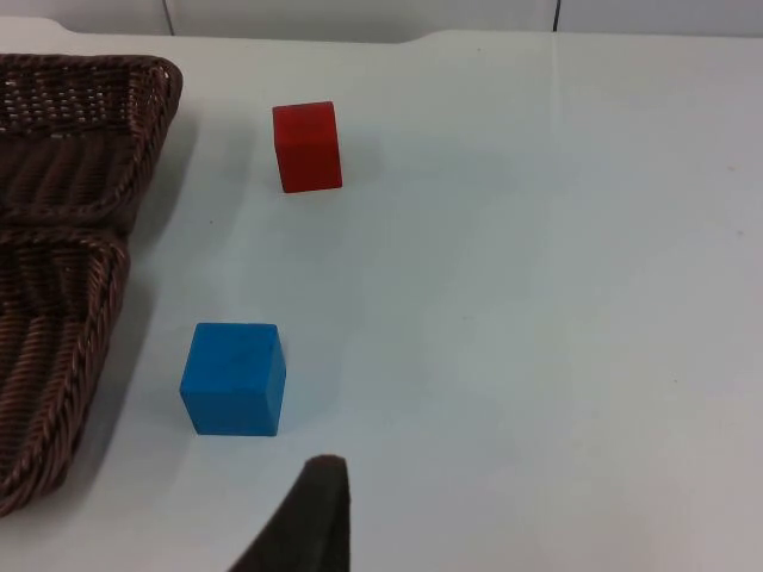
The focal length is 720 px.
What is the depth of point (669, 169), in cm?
58.5
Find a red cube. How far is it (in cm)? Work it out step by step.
Location: (308, 145)
Endpoints: (302, 103), (311, 190)
Apparent size = √((311 − 302)² + (190 − 103)²) = 87 px
Real size ≈ 6.7 cm
Distance from the camera = focal length × real size ÷ apparent size = 720 × 6.7 ÷ 87 = 55.4 cm
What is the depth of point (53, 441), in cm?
37.1
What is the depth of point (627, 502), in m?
0.404
